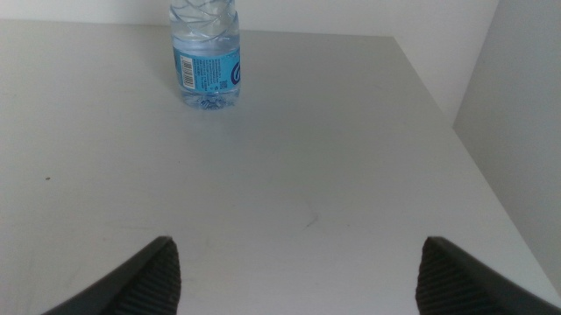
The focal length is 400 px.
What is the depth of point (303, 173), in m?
0.349
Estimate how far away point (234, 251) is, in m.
0.276
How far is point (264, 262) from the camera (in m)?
0.270
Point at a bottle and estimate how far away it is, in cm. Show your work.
Pixel: (203, 18)
Opposite edges: (175, 55), (240, 52)
Size in the image = √((240 − 175)² + (55 − 52)²) = 65 px
True size ≈ 6.4 cm
Depth = focal length × true size ÷ size in the image = 400 × 6.4 ÷ 65 = 39.4 cm
